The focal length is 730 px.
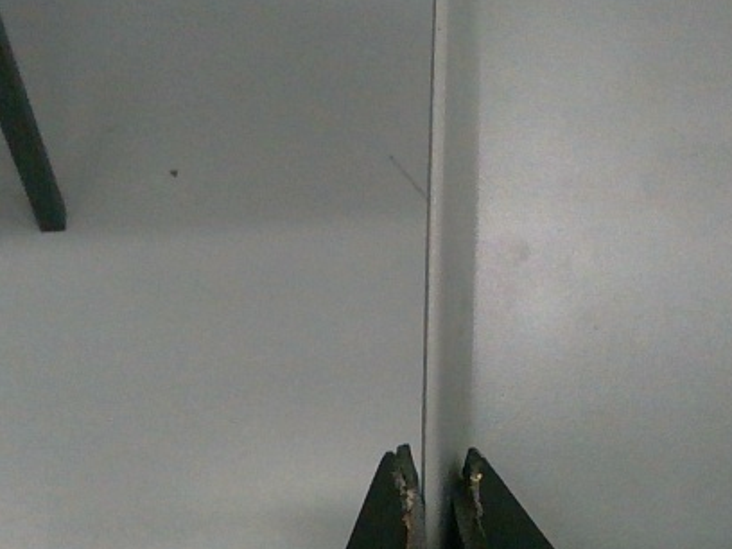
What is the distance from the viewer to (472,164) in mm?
121

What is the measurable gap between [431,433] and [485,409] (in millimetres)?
23

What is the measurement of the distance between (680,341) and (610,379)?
12 mm

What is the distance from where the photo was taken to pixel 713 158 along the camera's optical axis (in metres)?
0.122

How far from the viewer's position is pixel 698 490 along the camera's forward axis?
0.105 meters

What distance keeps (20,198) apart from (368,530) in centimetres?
112.4

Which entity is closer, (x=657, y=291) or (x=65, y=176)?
(x=657, y=291)

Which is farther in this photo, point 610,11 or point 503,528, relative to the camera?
point 610,11

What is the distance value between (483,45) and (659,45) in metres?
0.032

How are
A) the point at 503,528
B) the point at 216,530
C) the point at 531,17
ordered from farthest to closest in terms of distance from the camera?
1. the point at 216,530
2. the point at 531,17
3. the point at 503,528

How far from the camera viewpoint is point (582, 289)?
0.112 metres

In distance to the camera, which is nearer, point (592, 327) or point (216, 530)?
point (592, 327)

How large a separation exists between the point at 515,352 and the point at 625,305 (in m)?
0.019

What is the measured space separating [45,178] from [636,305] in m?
1.035

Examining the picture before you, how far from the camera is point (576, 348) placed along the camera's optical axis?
109 millimetres

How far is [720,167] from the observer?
12.1 centimetres

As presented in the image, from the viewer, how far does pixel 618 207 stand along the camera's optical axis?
0.389 ft

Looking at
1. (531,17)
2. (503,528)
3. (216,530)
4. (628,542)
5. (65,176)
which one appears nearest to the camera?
(503,528)

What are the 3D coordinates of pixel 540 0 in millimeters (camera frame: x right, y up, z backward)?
(31, 48, -129)

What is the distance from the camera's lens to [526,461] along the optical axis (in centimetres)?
10.9

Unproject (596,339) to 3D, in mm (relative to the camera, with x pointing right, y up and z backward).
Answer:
(35, -10, -110)

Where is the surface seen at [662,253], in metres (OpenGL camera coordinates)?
(0.047, 0.003, -0.115)

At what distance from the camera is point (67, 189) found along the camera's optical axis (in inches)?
42.66
